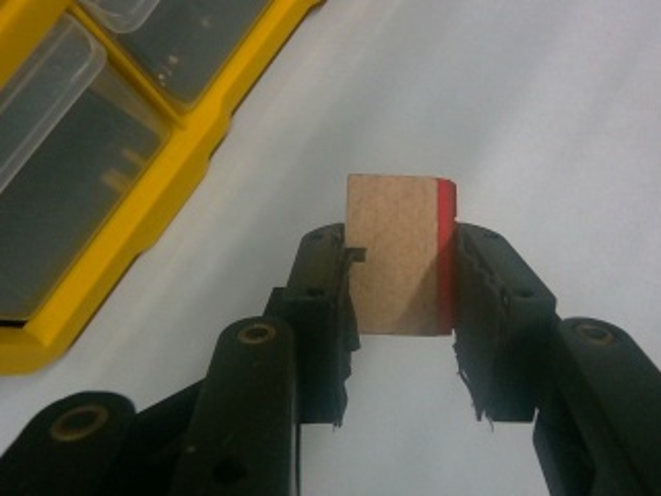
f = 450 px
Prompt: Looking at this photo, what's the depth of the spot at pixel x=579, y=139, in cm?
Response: It's 22.3 centimeters away.

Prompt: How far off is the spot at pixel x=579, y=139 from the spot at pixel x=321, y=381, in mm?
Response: Roughly 213 millimeters in a straight line.

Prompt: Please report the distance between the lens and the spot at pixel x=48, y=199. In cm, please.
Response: Its depth is about 18.5 centimeters.

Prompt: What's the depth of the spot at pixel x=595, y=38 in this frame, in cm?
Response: Estimated at 23.4 centimeters.

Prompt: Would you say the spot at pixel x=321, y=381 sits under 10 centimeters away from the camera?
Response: Yep

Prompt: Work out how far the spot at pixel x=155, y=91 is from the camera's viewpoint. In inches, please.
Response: Roughly 7.9 inches.

